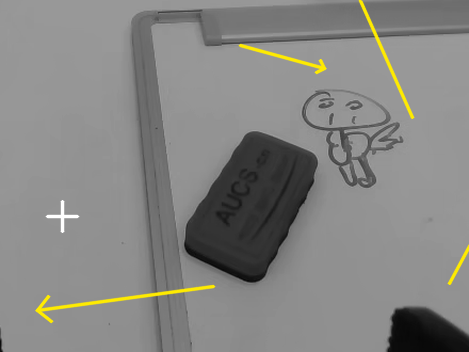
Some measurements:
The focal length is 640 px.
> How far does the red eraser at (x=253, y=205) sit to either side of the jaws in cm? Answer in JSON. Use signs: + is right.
{"right_cm": 4.9}
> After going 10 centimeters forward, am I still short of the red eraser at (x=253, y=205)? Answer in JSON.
{"result": true}
